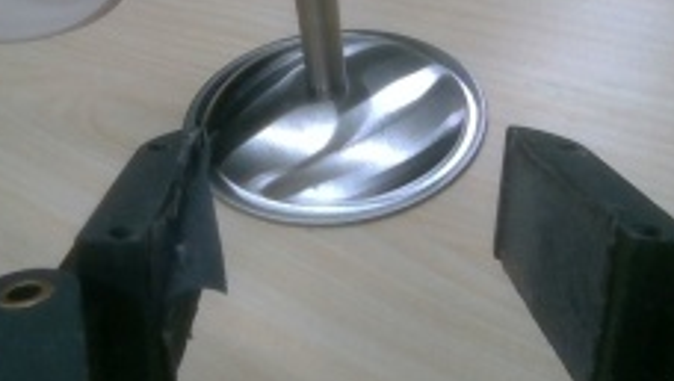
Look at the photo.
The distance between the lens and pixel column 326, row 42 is 27.9 centimetres.
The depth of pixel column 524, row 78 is 32.6 centimetres.
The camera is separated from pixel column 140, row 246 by 7.0 centimetres.
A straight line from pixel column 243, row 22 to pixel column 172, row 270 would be 33.0 centimetres long.
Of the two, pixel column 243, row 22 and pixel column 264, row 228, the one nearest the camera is pixel column 264, row 228.
